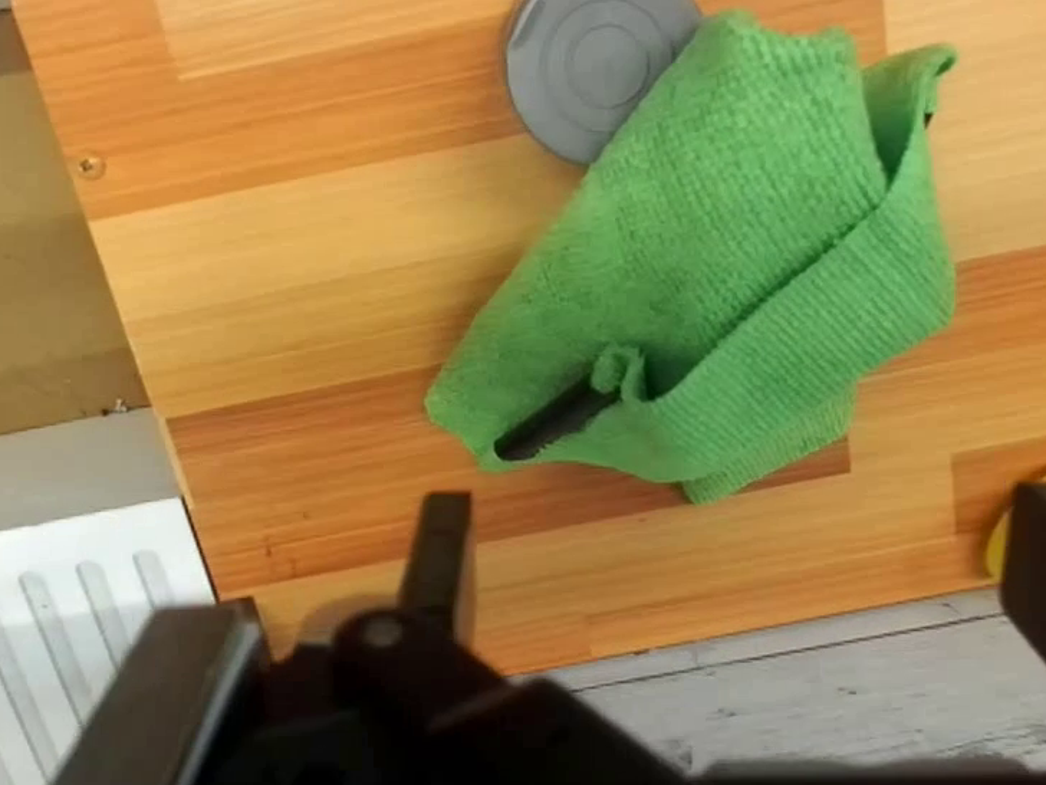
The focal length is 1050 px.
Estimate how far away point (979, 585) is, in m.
0.340
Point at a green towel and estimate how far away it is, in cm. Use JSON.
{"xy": [732, 275], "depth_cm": 23.2}
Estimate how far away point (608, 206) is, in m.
0.234
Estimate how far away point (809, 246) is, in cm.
22.7
